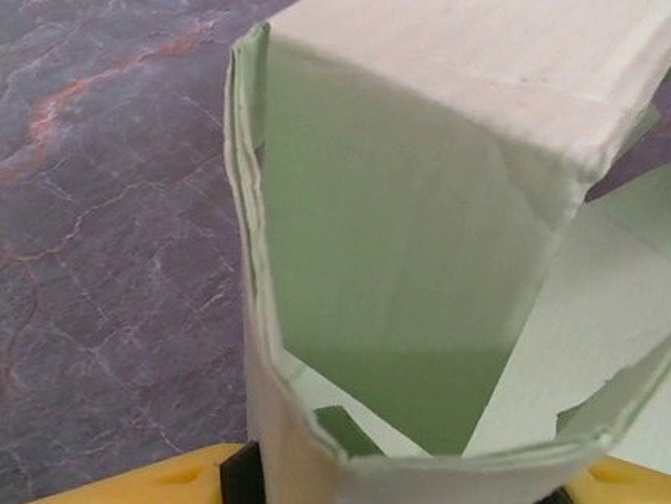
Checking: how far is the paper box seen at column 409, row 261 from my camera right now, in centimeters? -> 6.9
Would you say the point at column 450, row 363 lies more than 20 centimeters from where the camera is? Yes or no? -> No
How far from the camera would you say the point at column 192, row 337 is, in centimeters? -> 16.6
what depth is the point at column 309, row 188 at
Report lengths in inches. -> 2.8
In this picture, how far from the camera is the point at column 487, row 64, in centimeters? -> 6.2
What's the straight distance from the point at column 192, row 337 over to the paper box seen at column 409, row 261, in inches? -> 4.3
